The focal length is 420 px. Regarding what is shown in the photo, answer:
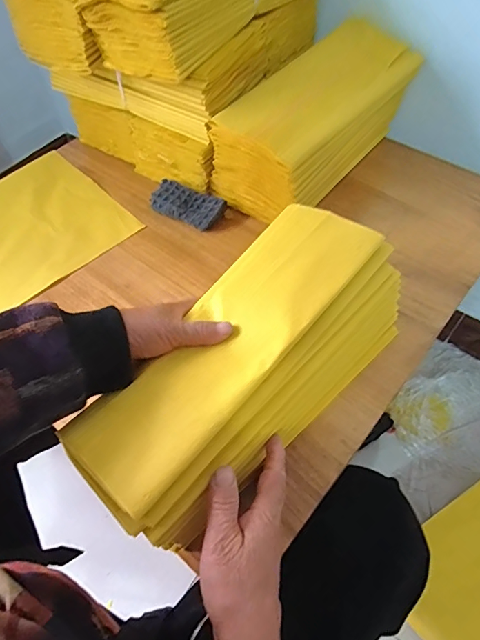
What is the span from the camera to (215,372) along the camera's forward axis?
34.5 centimetres

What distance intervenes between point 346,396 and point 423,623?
0.465 meters

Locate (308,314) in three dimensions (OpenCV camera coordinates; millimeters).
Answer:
(58, -5, 360)

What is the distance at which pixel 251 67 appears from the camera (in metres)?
0.571

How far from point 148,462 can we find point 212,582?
0.289 feet

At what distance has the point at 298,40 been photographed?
0.653 m

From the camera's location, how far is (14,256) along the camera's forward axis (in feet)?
1.927

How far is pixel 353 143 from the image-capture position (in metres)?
0.597

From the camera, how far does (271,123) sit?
0.523 metres

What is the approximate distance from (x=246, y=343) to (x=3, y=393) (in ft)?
0.604

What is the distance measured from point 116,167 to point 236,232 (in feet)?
0.832

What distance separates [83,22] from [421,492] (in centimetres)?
94.3

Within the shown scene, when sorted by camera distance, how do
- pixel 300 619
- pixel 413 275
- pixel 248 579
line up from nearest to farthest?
pixel 248 579, pixel 300 619, pixel 413 275

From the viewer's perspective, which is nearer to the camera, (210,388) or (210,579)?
(210,579)

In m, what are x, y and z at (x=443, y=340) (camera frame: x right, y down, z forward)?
(0.482, 0.048, 1.002)

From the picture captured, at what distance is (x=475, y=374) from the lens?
957 mm

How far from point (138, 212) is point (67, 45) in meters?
0.223

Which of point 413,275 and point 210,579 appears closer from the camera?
point 210,579

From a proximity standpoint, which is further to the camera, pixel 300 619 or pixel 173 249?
pixel 173 249

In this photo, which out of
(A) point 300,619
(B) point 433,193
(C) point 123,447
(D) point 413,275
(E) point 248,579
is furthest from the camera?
(B) point 433,193

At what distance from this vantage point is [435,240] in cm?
57.6

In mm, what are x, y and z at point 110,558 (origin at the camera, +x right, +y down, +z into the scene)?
(-241, 443, 786)

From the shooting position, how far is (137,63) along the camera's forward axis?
522mm
